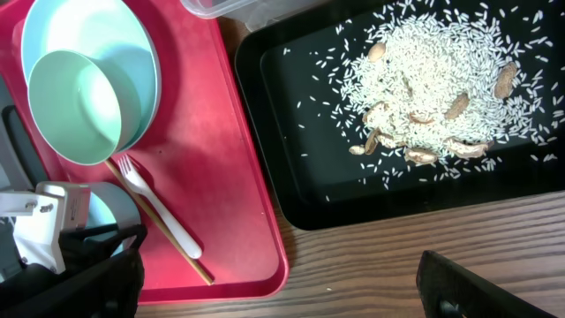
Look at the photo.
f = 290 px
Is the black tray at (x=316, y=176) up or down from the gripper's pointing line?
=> Down.
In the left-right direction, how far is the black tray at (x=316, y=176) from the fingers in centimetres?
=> Right by 4 cm.
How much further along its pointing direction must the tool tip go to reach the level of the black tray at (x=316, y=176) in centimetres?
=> 19 cm.
